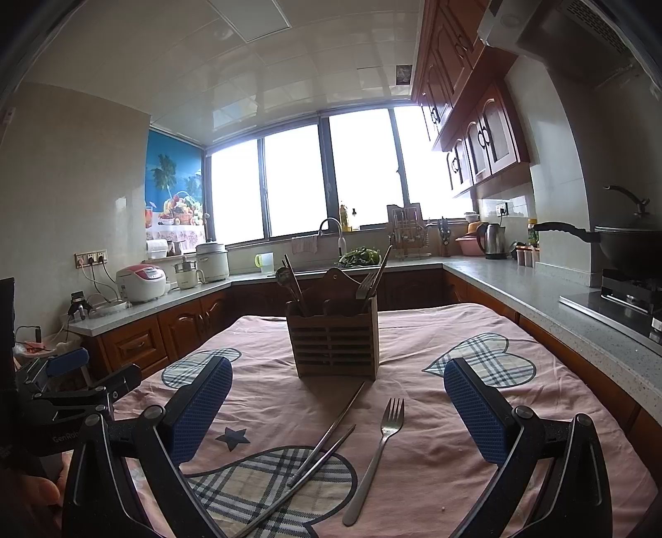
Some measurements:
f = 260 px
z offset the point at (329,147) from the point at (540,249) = 136 cm
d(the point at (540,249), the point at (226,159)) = 282 cm
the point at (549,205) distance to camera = 67 cm
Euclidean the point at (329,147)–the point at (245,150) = 90 cm
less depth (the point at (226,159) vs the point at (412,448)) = The point at (412,448)
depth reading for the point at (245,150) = 229 cm
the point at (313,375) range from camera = 43 cm
